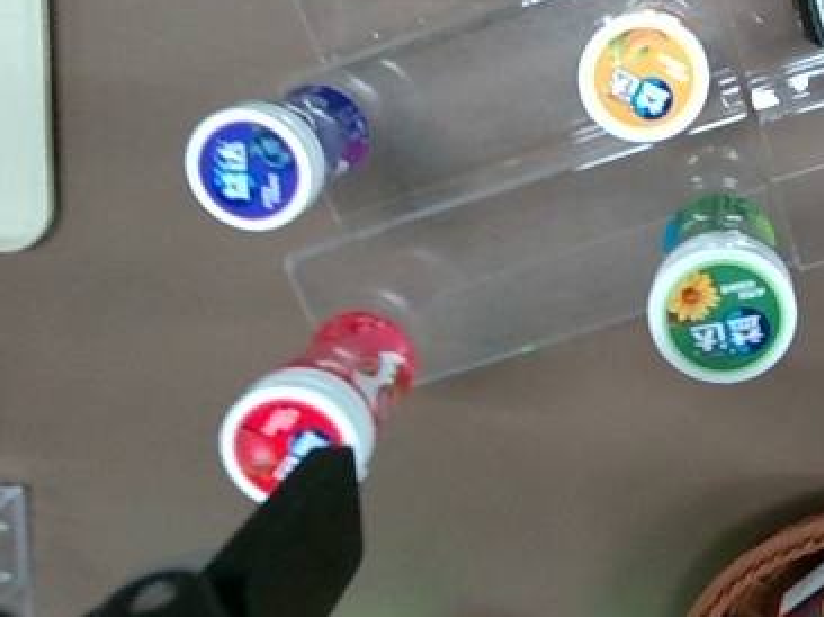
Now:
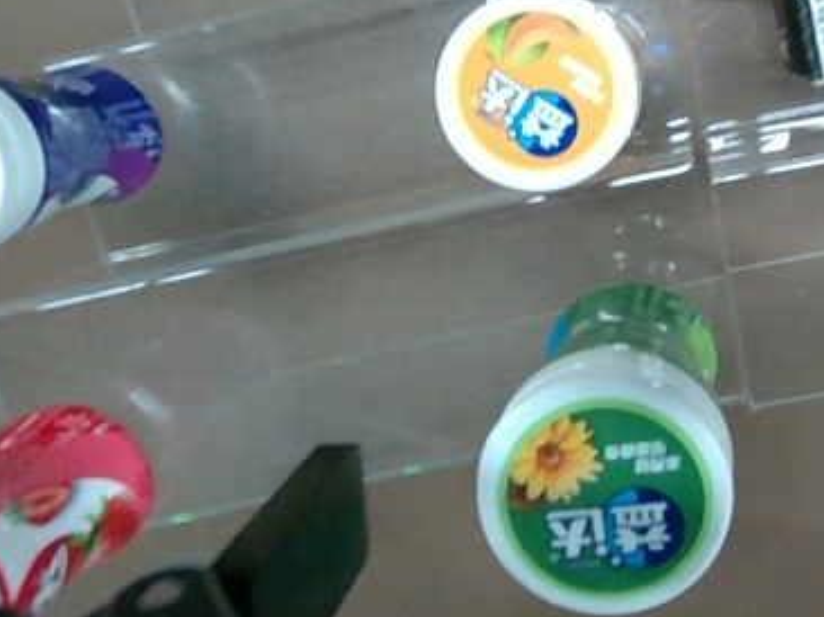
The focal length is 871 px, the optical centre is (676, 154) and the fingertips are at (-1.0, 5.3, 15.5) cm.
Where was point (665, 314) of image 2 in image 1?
[739, 211]
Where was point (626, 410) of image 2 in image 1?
[730, 265]
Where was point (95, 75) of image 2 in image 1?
[322, 91]
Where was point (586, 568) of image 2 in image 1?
[716, 357]
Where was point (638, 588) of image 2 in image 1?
[746, 365]
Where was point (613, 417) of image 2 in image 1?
[723, 269]
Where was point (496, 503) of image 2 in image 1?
[662, 325]
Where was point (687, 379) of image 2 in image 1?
[763, 246]
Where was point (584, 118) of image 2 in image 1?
[676, 92]
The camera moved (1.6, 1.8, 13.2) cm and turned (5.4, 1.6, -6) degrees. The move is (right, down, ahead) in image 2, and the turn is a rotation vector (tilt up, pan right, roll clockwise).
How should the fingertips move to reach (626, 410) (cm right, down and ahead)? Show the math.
Same point in image 1: (730, 265)
Lens distortion: small
Corrected for the turn = (730, 265) rotated by (-5.4, -1.6, 6) degrees = (690, 353)
Shift in x = 690 - 626 = 64 px
Pixels from centre = 690 - 676 = 14 px
Depth = (focal length × move right - pixels from centre × move ahead) / shift = (871 × 1.6 - 14 × 13.2) / 64 = (1393.6 - 184.8) / 64 = 1208.8 / 64 = 18.9 cm
Right of the camera = (x - centre x) × depth / focal length = (626 - 676) × 18.9 / 871 = -1.1 cm
Down from the camera = (y - centre y) × depth / focal length = (410 - 154) × 18.9 / 871 = 5.6 cm
From the fingertips = (right, down, depth) - fingertips = (-1.1, 5.6, 18.9) - (-1.0, 5.3, 15.5) = (-0.1, 0.3, 3.4) cm
Between the fingers? no
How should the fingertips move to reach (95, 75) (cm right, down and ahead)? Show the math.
Same point in image 1: (322, 91)
Lens distortion: small
Corrected for the turn = (322, 91) rotated by (-5.4, -1.6, 6) degrees = (299, 135)
Shift in x = 299 - 95 = 204 px
Pixels from centre = 299 - 676 = -377 px
Depth = (focal length × move right - pixels from centre × move ahead) / shift = (871 × 1.6 - (-377) × 13.2) / 204 = (1393.6 - (-4976.4)) / 204 = 6370 / 204 = 31.2 cm
Right of the camera ≈ -21.1 cm
Down from the camera ≈ -2.9 cm
From the fingertips = (right, down, depth) - fingertips = (-21.1, -2.9, 31.2) - (-1.0, 5.3, 15.5) = (-20.1, -8.2, 15.7) cm
Between the fingers? no
